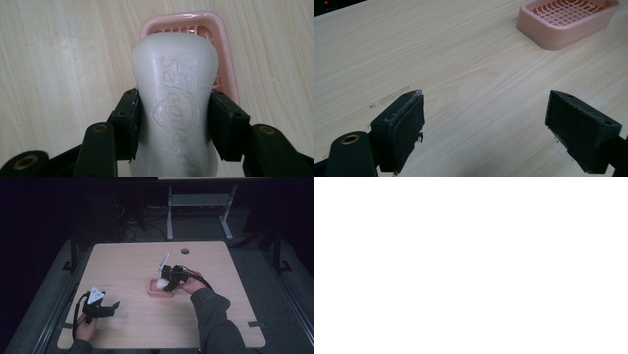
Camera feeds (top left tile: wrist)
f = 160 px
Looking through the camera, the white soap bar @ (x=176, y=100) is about 0.071 m away.
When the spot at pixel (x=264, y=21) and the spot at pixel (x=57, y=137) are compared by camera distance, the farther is the spot at pixel (x=264, y=21).
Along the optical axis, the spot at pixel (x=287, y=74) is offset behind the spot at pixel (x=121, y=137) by 0.127 m.
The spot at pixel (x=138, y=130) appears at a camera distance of 0.080 m.
